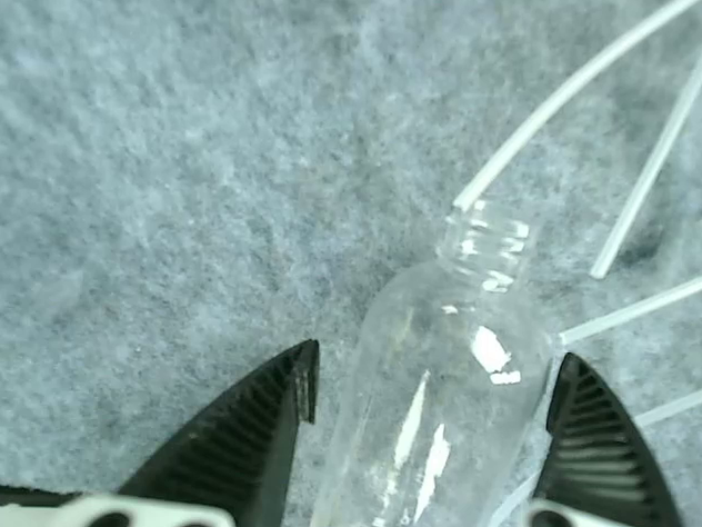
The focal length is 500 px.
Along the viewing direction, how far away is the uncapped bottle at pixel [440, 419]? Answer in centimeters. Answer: 12.7 cm.
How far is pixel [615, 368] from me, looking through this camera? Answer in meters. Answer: 0.136 m.
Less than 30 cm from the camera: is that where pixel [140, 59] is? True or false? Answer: True.
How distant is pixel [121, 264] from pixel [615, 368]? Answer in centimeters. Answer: 13.2 cm.
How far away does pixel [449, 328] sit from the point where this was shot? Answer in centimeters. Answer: 12.5 cm.
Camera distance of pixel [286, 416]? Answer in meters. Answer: 0.104 m.
